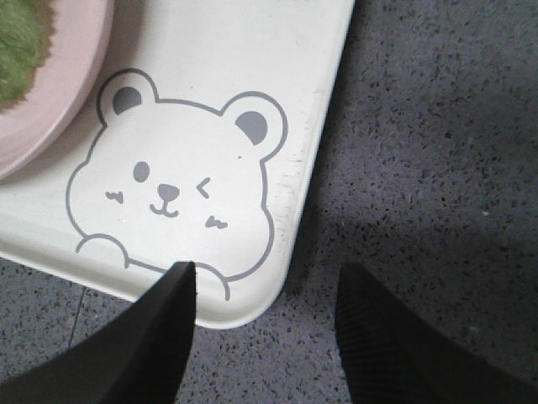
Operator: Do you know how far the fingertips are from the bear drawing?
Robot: Estimated at 9.6 centimeters.
